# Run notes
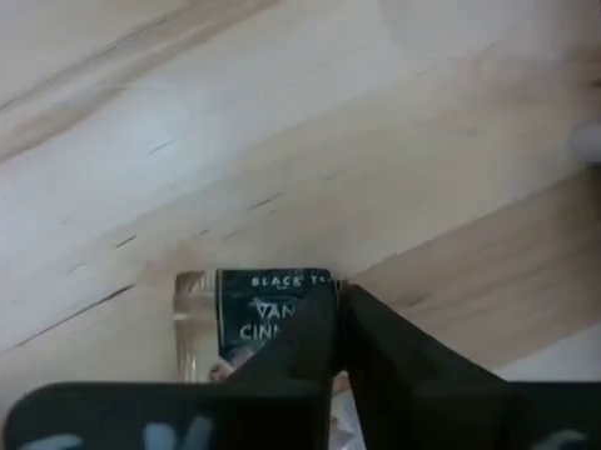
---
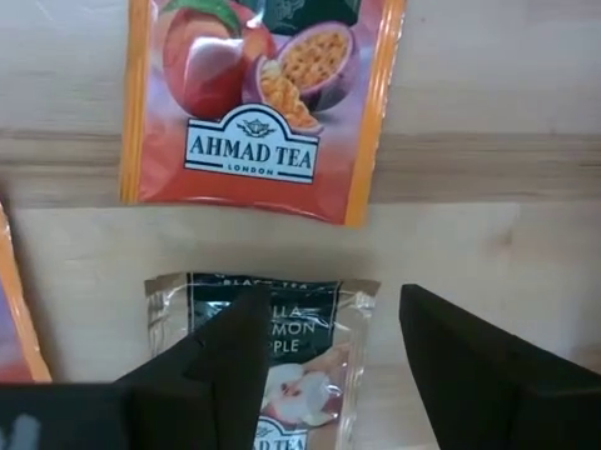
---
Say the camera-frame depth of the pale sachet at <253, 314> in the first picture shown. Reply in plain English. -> It's 10.7 cm away.
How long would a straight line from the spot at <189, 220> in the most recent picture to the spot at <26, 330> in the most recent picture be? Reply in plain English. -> Roughly 5.4 cm in a straight line.
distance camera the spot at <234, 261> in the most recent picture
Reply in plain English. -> 11.4 cm from the camera.
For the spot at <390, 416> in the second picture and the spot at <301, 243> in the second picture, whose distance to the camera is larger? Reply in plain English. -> The spot at <390, 416> in the second picture is farther.
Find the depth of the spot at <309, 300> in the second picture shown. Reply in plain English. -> I'd estimate 11.9 cm.
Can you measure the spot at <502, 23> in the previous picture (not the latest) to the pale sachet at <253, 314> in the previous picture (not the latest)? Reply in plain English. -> Around 10.3 cm.
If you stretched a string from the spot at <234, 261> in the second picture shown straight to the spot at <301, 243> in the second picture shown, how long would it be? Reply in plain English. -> It's about 1.9 cm.
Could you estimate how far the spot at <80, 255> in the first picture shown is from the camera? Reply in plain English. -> It's about 11.2 cm away.
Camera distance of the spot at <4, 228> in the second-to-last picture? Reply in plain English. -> Around 11.1 cm.
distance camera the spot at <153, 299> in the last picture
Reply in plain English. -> 11.3 cm or so.
